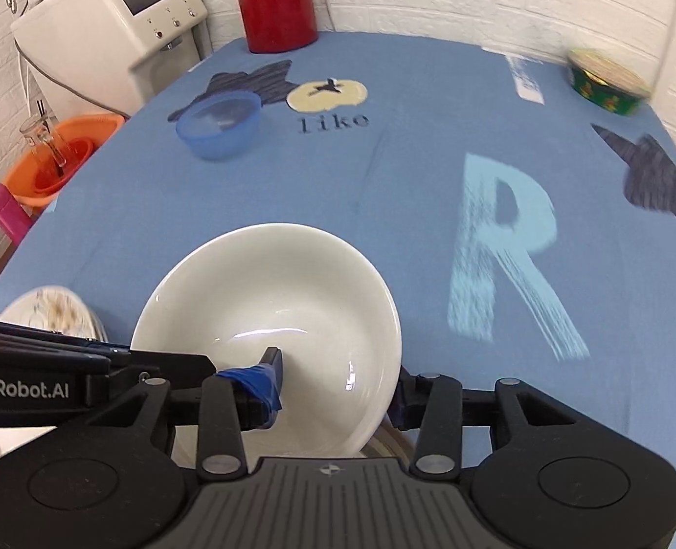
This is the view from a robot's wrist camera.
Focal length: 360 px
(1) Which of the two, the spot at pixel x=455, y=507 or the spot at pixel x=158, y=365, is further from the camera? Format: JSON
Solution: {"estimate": "spot at pixel x=158, y=365"}
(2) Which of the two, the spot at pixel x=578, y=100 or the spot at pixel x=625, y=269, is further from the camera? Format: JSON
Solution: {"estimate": "spot at pixel x=578, y=100"}
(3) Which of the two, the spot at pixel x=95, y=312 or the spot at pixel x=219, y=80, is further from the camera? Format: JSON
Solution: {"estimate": "spot at pixel x=219, y=80"}
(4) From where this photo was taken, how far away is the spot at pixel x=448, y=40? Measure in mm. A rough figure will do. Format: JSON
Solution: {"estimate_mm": 551}
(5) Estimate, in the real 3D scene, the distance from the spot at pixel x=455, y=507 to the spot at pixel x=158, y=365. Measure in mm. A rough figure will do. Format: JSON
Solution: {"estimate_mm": 101}
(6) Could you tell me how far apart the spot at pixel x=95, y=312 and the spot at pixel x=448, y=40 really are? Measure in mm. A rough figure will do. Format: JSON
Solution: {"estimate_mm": 689}
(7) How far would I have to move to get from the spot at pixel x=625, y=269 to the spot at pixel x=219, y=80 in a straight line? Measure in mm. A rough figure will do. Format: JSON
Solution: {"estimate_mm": 604}
